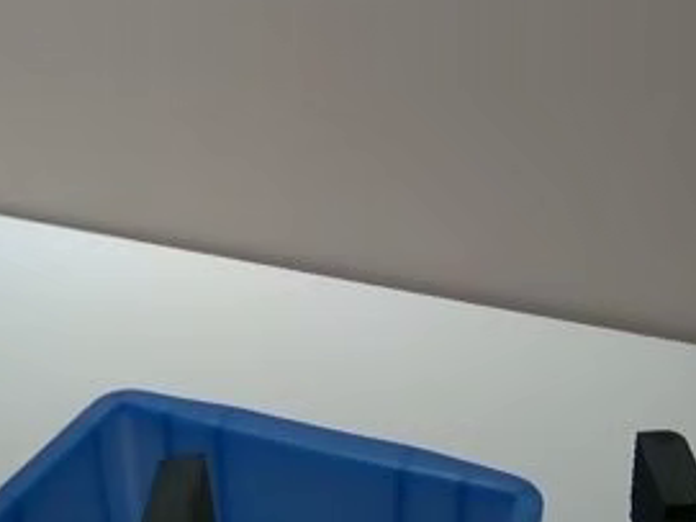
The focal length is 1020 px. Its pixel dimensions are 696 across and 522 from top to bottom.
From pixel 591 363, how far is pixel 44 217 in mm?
399

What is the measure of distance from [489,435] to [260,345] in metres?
0.145

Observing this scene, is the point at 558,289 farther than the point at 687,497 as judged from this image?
Yes

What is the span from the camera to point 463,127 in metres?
0.578

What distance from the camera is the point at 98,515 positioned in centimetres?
39.9

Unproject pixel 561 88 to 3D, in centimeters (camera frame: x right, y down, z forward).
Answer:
(11.7, -9.5, 54.7)

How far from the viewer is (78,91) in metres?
0.671

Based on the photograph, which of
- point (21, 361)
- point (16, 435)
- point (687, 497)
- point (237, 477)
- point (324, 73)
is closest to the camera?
point (687, 497)

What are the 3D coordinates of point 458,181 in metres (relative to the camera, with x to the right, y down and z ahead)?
(0.066, -0.047, 0.593)

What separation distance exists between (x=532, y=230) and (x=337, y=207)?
0.406ft

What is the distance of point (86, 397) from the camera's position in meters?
0.529

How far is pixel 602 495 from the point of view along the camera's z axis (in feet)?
1.490

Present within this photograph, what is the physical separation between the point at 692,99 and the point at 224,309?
293 mm

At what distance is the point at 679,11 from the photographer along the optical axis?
506 millimetres

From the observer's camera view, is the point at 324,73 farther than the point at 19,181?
No

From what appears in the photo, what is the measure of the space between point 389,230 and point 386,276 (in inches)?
1.26

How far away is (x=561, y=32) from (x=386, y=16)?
0.100 m

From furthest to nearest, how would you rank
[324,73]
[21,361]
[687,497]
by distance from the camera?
[324,73] > [21,361] > [687,497]

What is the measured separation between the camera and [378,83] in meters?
0.587

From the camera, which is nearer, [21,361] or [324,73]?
[21,361]

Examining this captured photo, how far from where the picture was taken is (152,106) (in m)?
0.654

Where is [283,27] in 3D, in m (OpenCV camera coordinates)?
(-0.037, -0.139, 0.595)

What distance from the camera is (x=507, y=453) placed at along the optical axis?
0.482 m
